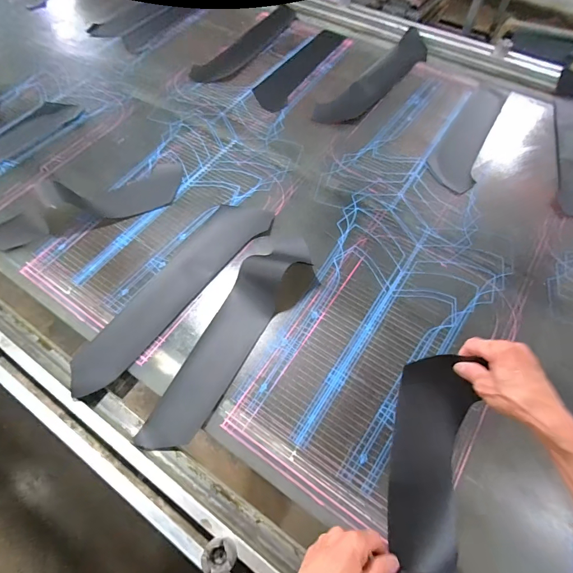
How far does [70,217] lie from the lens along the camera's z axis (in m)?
0.707

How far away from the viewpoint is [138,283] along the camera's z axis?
0.649 m

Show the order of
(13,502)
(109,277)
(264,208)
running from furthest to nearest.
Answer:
(13,502)
(264,208)
(109,277)

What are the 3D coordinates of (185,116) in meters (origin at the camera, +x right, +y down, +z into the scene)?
(-0.251, -0.425, 0.874)

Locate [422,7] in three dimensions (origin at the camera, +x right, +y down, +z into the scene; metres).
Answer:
(0.677, -1.388, 1.729)

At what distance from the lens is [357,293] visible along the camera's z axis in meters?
0.636

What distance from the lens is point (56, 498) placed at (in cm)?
111.3

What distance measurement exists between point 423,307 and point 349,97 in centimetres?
60.1

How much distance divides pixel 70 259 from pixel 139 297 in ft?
0.553

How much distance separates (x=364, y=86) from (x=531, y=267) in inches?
24.19

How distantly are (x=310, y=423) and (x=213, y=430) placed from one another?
0.148 m

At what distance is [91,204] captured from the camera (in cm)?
71.9

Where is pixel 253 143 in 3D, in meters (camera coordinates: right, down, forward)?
(-0.077, -0.339, 0.825)

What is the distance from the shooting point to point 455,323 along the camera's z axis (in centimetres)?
60.1

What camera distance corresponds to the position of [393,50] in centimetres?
97.7

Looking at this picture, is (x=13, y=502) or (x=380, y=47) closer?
(x=380, y=47)

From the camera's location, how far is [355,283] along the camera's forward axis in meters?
0.646

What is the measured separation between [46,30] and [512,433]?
5.100 ft

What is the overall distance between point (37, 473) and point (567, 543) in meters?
1.412

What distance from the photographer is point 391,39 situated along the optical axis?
40.55 inches

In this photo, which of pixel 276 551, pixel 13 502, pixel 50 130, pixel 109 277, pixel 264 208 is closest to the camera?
pixel 276 551

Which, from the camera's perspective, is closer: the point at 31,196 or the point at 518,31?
the point at 31,196

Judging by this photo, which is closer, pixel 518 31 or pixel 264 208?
pixel 264 208
